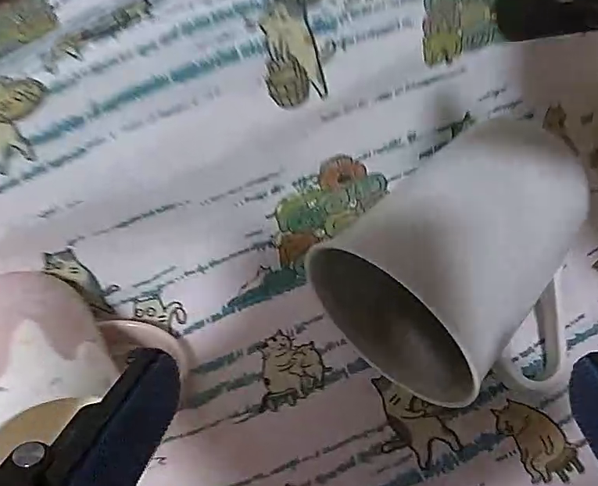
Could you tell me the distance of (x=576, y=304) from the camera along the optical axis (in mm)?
203

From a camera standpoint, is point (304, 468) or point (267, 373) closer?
point (304, 468)

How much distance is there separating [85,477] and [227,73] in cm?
16.5

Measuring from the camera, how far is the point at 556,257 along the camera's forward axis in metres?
0.175

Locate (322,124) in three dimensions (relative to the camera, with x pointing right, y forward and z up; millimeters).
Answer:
(11, 227, 57)

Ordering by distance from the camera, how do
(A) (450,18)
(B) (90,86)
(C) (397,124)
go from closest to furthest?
(B) (90,86), (A) (450,18), (C) (397,124)

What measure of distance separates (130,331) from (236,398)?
7.1 cm

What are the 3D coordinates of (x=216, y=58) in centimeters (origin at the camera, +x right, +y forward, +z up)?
(-3.6, 18.9, 7.6)

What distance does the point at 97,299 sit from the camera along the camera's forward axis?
0.248 metres

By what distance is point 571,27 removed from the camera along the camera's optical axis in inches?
4.33

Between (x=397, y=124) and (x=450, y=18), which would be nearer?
(x=450, y=18)

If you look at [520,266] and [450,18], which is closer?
[520,266]

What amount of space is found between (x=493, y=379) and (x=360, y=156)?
131 mm

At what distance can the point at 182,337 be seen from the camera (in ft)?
0.826

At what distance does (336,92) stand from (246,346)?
13.2 centimetres

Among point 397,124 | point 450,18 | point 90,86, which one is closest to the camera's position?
point 90,86

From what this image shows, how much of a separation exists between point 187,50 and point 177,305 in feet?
0.457

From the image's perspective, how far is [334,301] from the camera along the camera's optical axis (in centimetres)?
20.6

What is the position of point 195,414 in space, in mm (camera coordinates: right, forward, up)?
(-51, 218, -82)

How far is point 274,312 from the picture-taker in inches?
9.82

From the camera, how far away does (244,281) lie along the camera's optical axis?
0.264m

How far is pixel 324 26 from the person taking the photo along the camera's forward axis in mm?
194

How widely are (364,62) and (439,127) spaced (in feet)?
0.222
